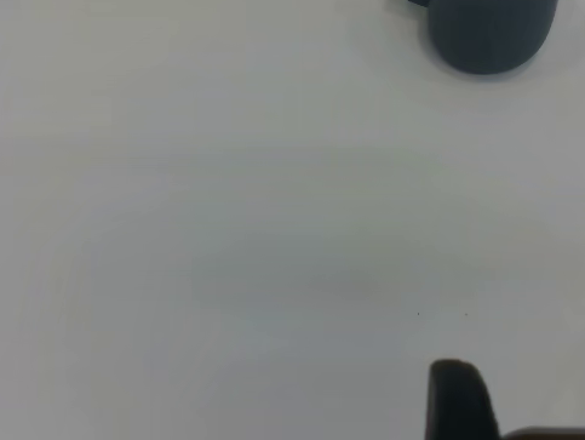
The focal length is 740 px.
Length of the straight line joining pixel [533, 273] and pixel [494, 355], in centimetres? 6.6 cm
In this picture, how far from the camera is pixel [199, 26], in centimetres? It's about 60.6 cm away.
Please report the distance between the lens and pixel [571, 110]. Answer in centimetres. 55.1 cm, roughly.
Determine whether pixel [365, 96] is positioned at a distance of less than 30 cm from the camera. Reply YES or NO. NO
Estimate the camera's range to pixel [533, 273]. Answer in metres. 0.490 m.
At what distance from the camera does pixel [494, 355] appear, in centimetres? Roughly 46.4 cm.
